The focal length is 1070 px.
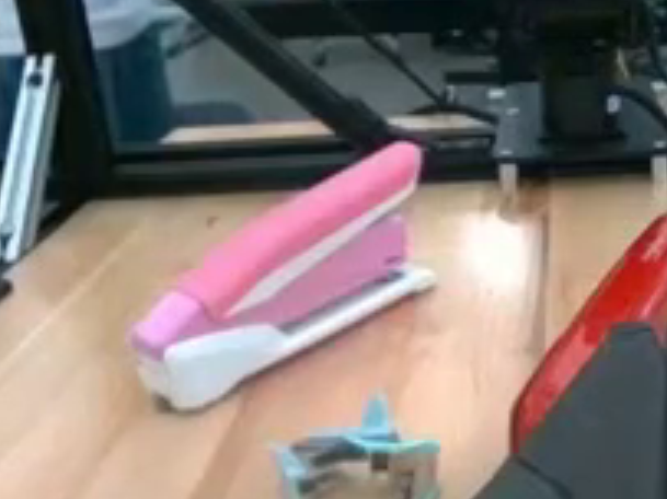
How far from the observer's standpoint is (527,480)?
0.070 metres

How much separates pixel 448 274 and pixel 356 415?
15.5 cm

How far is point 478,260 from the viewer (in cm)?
62.8

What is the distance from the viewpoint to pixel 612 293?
429mm

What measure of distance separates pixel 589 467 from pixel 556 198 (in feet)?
2.137

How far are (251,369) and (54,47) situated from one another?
0.358 meters

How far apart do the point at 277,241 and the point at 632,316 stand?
185 mm

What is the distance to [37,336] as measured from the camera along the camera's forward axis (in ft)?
2.025

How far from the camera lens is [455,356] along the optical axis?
1.719ft

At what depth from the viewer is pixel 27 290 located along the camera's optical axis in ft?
2.233

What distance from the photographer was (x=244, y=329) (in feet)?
1.709

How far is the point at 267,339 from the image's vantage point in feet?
1.731

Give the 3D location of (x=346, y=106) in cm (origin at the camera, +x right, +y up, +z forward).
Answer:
(1.3, 10.1, 76.1)

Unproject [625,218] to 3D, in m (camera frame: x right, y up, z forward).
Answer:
(0.186, 0.019, 0.658)

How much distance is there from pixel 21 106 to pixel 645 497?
749 mm

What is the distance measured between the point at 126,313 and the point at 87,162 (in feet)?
0.722

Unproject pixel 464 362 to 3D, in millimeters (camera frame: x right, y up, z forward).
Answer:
(65, -54, 516)

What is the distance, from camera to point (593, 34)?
69.9 centimetres
